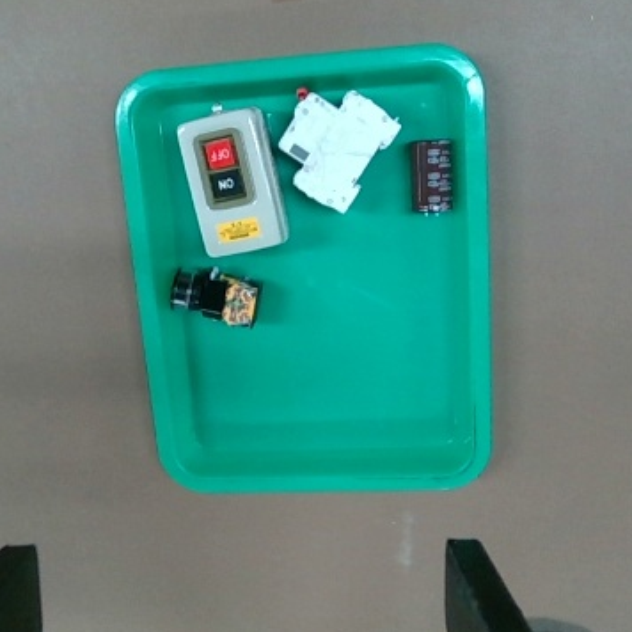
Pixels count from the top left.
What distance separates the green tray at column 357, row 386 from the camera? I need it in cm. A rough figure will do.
About 55 cm.
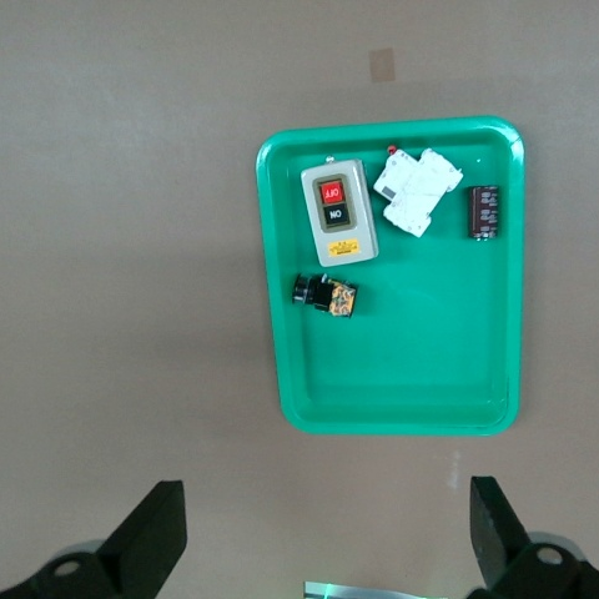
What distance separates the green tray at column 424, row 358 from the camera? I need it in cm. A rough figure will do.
About 54 cm.
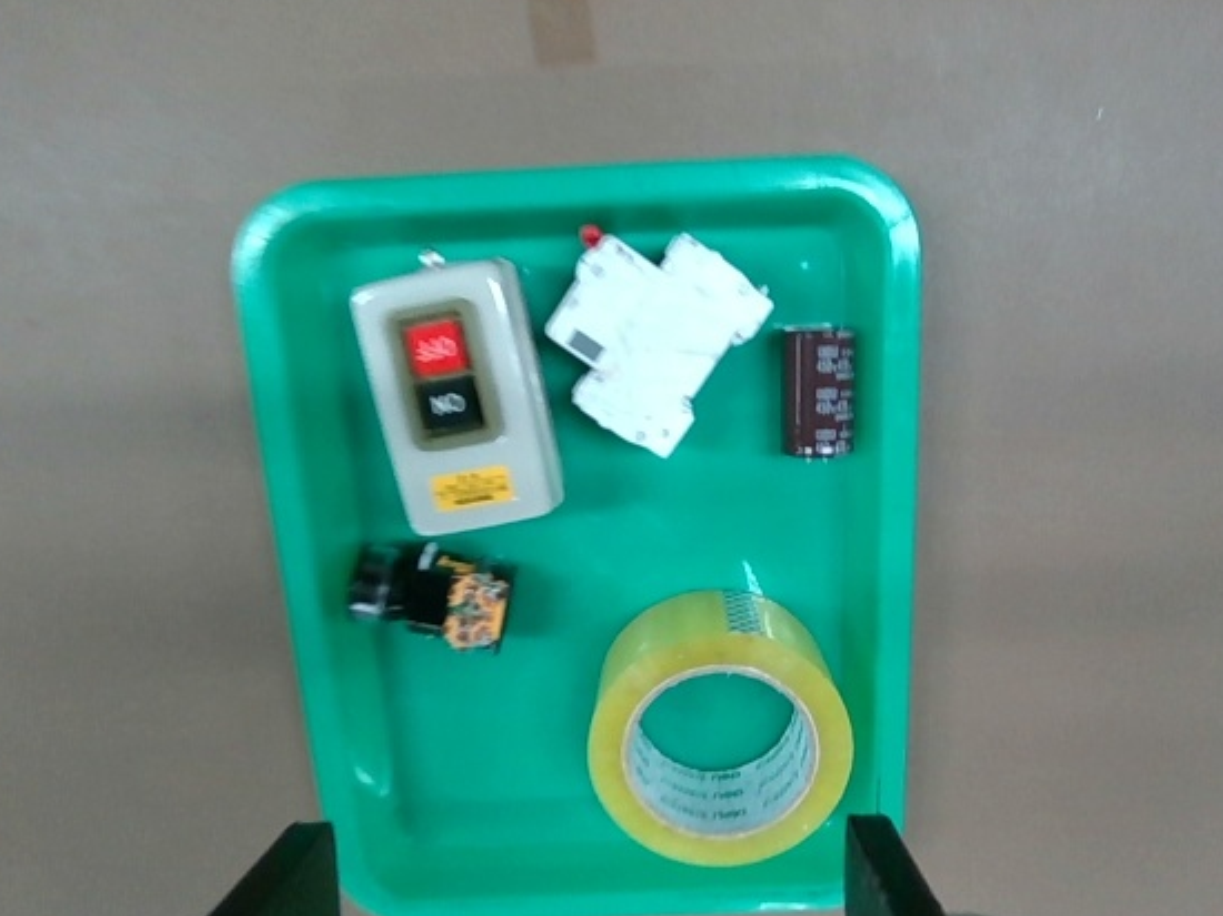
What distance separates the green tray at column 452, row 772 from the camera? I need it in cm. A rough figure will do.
About 41 cm.
